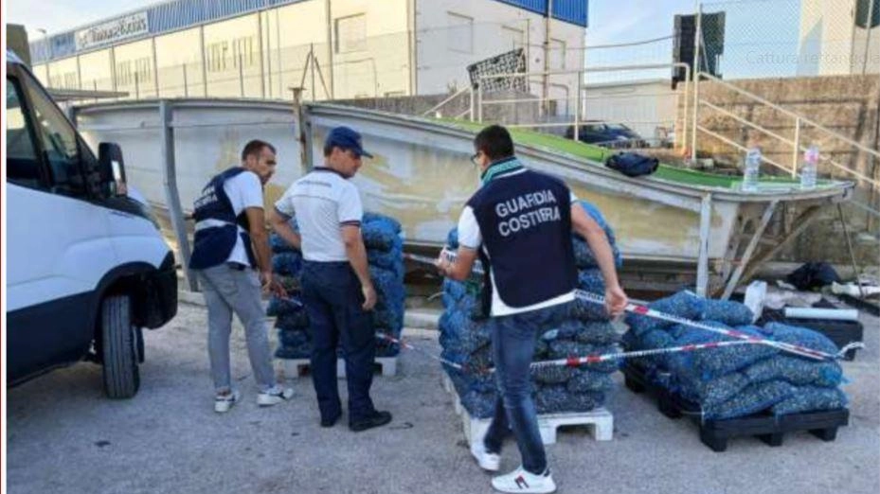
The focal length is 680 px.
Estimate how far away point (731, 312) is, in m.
4.21
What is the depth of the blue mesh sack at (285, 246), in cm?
525.8
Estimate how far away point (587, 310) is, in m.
3.85
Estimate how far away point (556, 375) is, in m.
3.83
